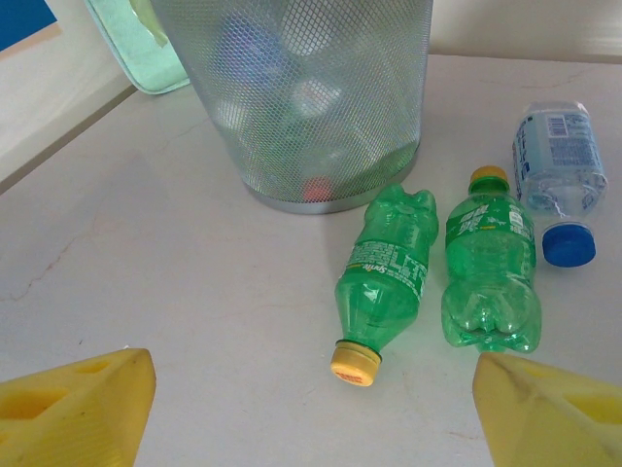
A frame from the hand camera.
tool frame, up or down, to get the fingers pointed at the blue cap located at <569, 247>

Down.

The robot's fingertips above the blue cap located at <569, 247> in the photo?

No.

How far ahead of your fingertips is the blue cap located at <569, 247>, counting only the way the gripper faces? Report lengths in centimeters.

Approximately 17 centimeters.

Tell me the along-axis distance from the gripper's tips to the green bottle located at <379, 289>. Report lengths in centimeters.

Approximately 14 centimeters.

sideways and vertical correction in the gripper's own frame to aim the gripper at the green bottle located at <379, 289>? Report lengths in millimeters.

44 millimeters to the right and 76 millimeters down.

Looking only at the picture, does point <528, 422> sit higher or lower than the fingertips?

Lower.

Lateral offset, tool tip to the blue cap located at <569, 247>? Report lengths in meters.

0.19 meters to the right.

